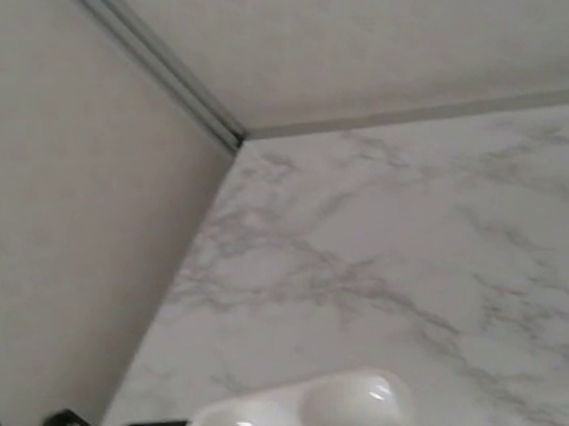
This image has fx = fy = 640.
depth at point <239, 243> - 30.2 in
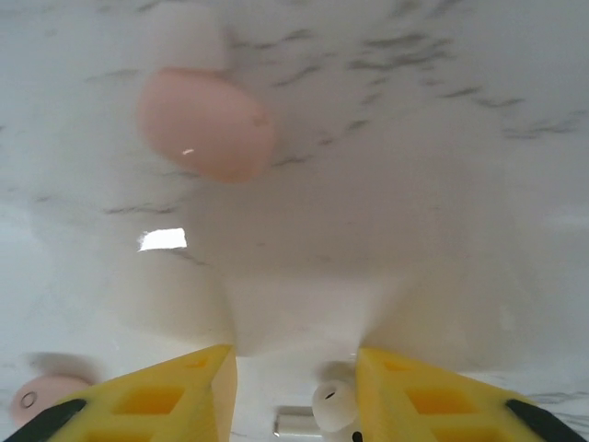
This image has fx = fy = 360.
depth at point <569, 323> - 3.1 in
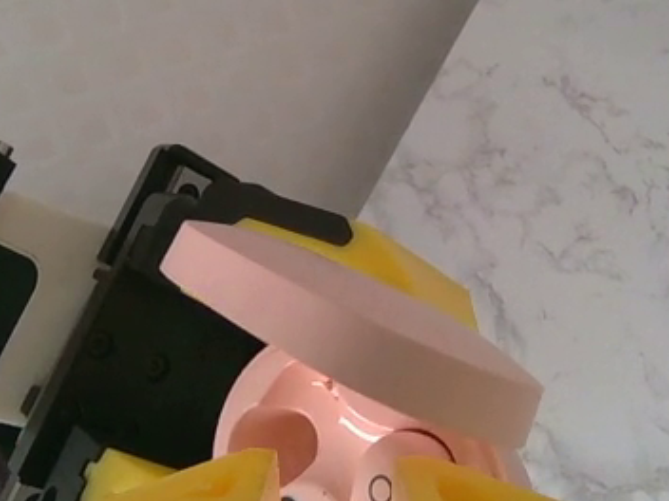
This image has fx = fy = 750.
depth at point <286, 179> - 30.7 in
